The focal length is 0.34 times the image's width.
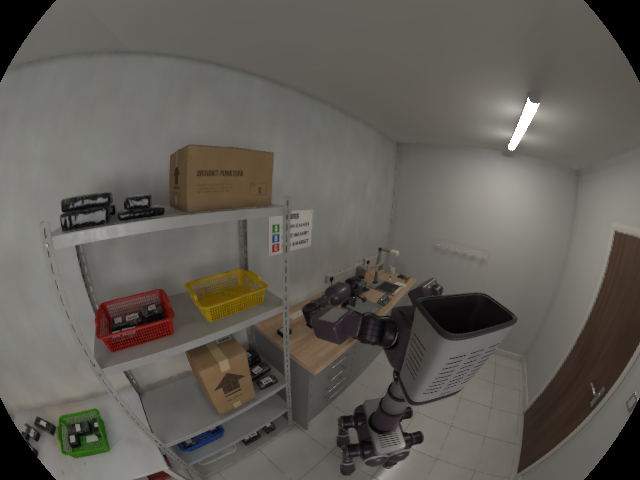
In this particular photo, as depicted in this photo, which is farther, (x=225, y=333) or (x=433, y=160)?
(x=433, y=160)

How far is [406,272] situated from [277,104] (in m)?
2.640

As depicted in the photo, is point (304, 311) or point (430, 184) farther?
point (430, 184)

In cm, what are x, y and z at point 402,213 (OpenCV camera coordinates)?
(113.8, -36.6, 280.4)

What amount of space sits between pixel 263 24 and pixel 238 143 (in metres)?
0.677

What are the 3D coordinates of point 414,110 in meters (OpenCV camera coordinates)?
(0.766, -1.050, 1.408)

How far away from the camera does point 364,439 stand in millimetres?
870

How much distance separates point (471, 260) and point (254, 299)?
2558 millimetres

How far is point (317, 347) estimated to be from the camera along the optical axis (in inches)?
49.58

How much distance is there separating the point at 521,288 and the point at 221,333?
121.00 inches

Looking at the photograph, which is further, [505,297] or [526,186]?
[505,297]

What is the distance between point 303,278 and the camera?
69.68 inches

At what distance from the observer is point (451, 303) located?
631mm

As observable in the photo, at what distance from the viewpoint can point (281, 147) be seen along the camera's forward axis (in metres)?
1.315

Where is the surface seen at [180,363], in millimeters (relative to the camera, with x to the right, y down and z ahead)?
(-902, 798, 1024)

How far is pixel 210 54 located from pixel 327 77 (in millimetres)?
711

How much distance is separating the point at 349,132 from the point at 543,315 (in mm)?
3241

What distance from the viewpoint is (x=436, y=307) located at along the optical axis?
0.629m

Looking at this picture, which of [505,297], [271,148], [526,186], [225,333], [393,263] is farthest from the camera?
[393,263]

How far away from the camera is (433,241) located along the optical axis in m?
2.562

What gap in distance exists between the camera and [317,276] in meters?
1.909

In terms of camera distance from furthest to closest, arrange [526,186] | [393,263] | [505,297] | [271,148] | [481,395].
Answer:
1. [393,263]
2. [505,297]
3. [526,186]
4. [481,395]
5. [271,148]

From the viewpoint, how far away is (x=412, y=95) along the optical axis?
1.147 m
